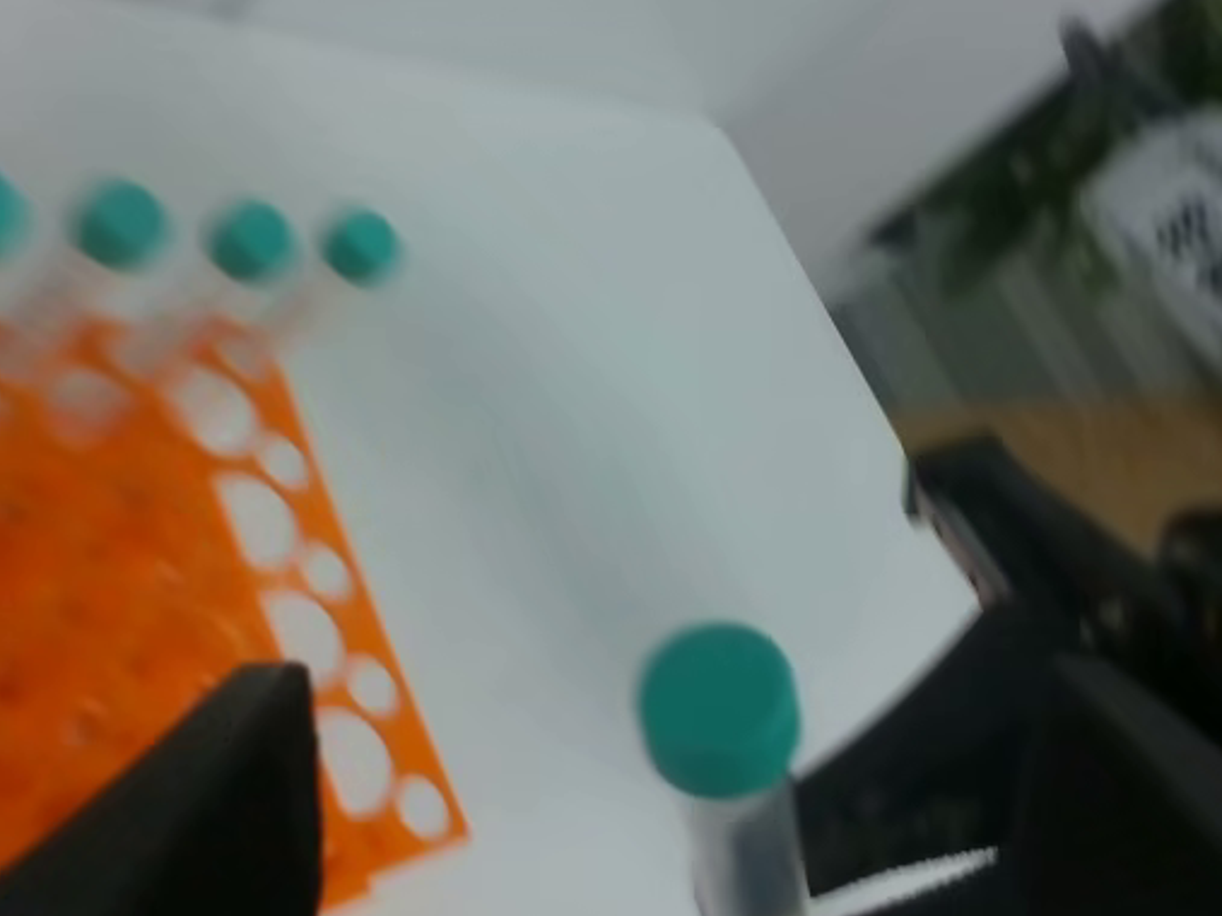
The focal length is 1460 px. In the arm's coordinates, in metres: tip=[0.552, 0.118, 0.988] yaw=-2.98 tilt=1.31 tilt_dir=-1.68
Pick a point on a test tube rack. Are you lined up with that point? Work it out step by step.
Test tube rack: pixel (66, 570)
Where the gripper would land if lowered vertically: below the image
Offset right in the image ≈ 0.027 m
Offset up in the image ≈ 0.175 m
Image right, in the arm's axes = (cos(yaw), sin(yaw)) = (cos(-2.98), sin(-2.98)) = (-0.987, -0.161)
Image up, in the arm's axes = (-sin(yaw), cos(yaw)) = (0.161, -0.987)
Move = offset right · image right + offset up · image up = 0.027 · (-0.987, -0.161) + 0.175 · (0.161, -0.987) = (0.002, -0.177) m
Target = tip + move = (0.552, 0.118) + (0.002, -0.177) = (0.554, -0.059) m
Length of the move = √(0.002² + (-0.177)²) = 0.177 m
Lined up (within 0.02 m)? 0.177 ≥ 0.02, so no
